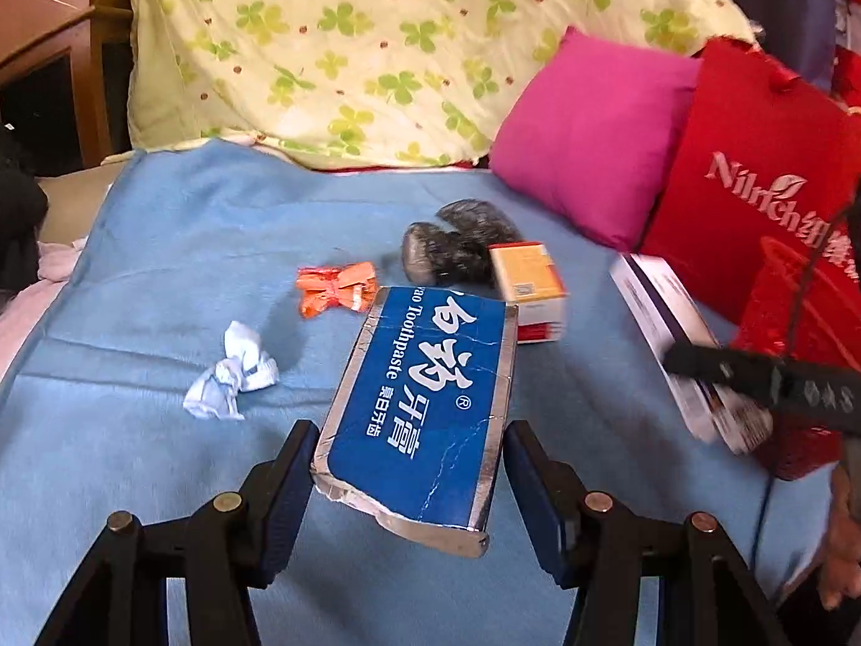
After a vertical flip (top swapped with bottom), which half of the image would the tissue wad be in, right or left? Left.
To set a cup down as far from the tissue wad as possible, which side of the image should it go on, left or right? Right.
